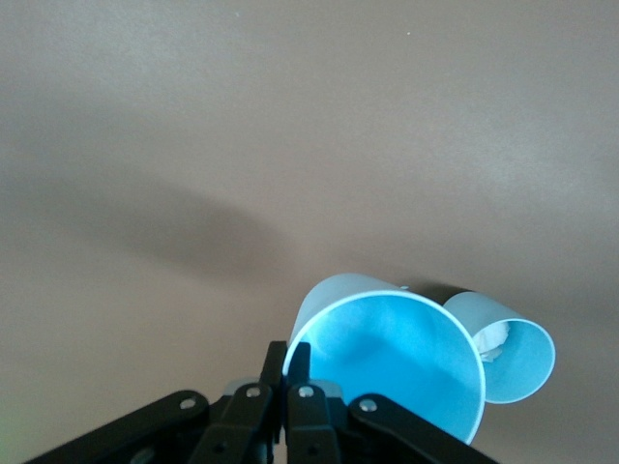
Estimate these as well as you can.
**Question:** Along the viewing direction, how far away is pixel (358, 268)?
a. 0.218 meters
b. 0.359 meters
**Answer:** b

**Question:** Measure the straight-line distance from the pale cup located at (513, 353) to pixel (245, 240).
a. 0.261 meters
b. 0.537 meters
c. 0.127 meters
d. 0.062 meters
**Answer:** a

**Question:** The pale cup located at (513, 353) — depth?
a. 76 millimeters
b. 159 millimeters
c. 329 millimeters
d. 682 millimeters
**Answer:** c

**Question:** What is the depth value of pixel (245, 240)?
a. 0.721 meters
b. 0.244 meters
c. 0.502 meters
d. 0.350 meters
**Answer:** d

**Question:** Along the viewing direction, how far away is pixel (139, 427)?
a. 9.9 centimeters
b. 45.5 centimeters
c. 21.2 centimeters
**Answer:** a

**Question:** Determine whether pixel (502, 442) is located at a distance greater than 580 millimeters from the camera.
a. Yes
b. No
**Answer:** b

